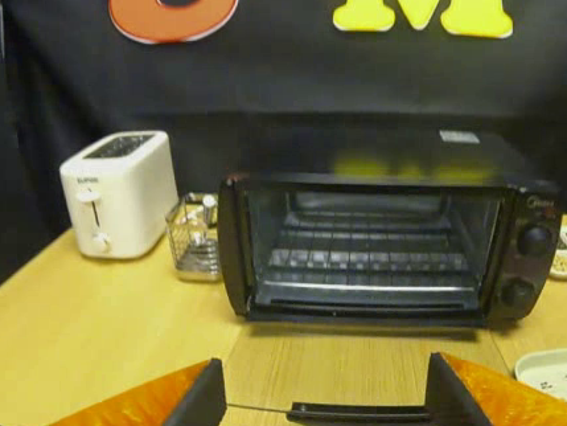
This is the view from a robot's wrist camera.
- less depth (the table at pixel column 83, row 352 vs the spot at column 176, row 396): spot at column 176, row 396
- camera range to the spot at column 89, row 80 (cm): 72
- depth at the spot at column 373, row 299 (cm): 42
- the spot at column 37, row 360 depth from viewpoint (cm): 38
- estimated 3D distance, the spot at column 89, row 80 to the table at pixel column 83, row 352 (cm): 58
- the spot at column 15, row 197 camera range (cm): 78
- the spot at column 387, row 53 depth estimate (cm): 66
